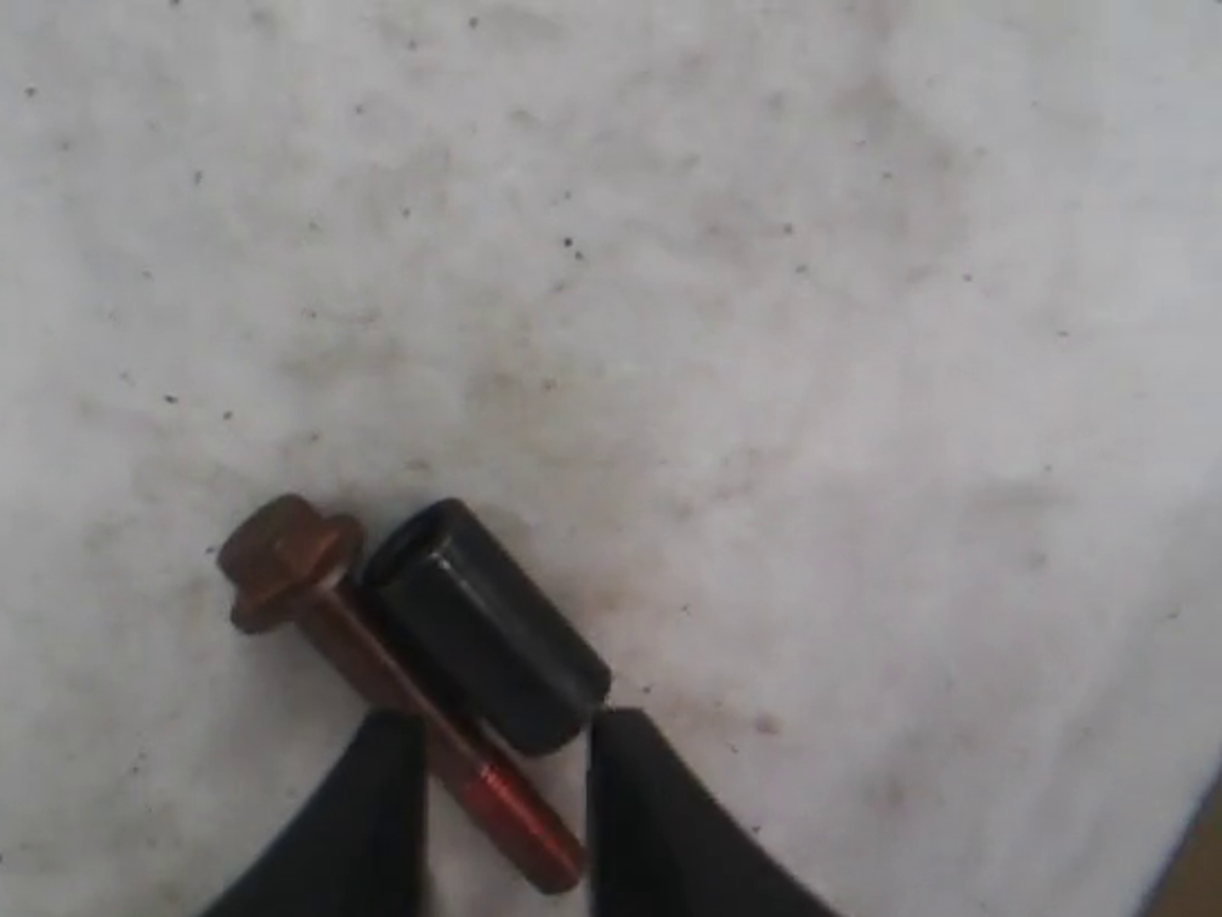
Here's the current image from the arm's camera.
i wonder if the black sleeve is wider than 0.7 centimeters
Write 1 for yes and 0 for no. 1
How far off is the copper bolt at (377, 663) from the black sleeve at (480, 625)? Around 1.5 centimeters
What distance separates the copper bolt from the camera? Around 14.2 centimeters
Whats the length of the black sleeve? Around 3.6 centimeters
